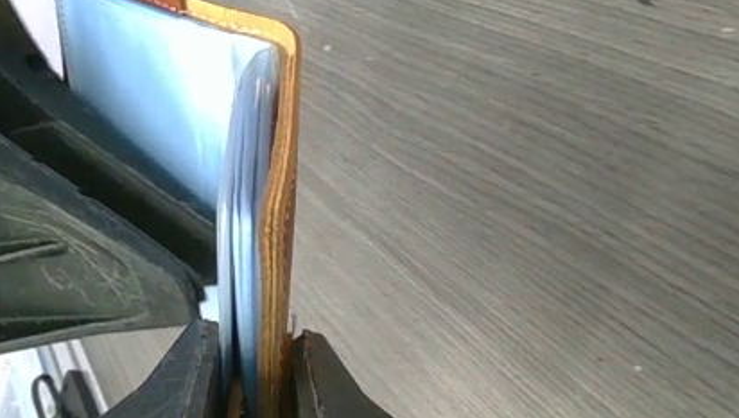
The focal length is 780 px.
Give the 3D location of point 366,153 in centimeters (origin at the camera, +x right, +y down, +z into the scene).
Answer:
(-0.2, -2.4, 34.3)

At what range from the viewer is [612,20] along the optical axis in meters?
0.257

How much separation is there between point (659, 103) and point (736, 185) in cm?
3.5

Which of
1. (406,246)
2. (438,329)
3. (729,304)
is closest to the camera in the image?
(729,304)

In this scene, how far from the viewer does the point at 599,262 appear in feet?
0.803

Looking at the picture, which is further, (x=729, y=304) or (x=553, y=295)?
(x=553, y=295)

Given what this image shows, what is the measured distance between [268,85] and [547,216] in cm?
15.1

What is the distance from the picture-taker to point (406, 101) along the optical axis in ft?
1.076

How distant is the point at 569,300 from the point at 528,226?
0.030m

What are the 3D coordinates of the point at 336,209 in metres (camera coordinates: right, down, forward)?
(-0.016, 0.000, 0.354)

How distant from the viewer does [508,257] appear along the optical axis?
272mm

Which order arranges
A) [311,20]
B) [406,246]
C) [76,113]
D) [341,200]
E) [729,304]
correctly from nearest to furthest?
[76,113]
[729,304]
[406,246]
[341,200]
[311,20]

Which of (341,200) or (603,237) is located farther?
(341,200)

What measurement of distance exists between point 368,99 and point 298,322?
107 mm

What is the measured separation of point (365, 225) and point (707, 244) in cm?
14.7

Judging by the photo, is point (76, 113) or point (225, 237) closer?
point (225, 237)

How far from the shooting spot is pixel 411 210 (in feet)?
1.028

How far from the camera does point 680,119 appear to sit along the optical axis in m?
0.233

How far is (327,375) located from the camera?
0.111 m

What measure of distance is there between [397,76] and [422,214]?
0.214ft

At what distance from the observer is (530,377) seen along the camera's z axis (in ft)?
0.839

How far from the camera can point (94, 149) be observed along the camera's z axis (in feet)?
0.608

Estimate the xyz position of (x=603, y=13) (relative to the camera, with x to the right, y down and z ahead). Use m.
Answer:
(0.073, -0.062, 0.260)
